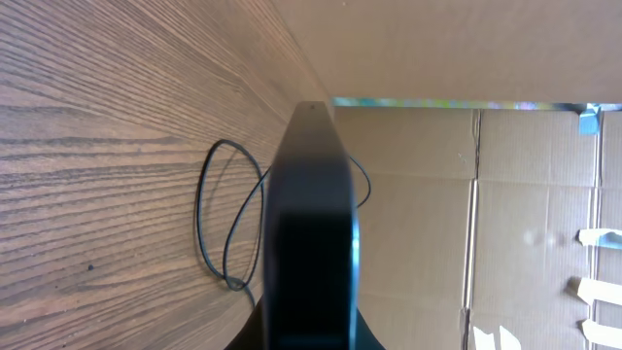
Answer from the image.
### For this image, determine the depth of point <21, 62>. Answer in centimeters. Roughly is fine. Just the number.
18

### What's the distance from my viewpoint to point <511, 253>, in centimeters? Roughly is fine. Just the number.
92

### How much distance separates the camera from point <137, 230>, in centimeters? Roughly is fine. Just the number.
27

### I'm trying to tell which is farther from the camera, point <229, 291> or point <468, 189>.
point <468, 189>

